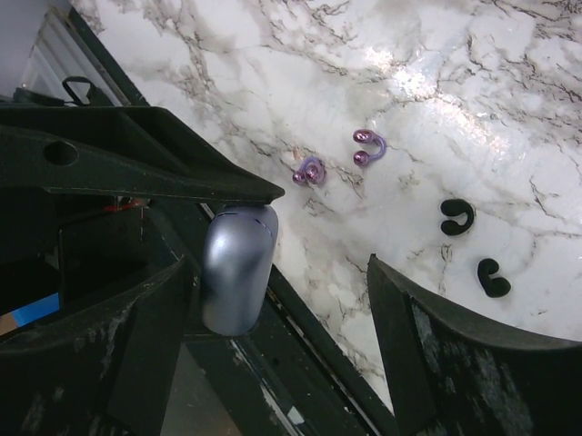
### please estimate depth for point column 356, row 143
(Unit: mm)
Roughly 301 millimeters.

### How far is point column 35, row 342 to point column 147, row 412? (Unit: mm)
Roughly 48 millimeters in a straight line.

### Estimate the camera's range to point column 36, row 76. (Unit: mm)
I'd say 579 millimeters.

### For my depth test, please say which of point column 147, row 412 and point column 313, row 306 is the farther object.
The farther one is point column 313, row 306.

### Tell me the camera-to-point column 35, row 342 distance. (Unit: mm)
Its depth is about 68 millimeters.

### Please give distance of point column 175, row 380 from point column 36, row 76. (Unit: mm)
The distance is about 534 millimeters.

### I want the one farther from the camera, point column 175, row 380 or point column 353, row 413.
It's point column 175, row 380.

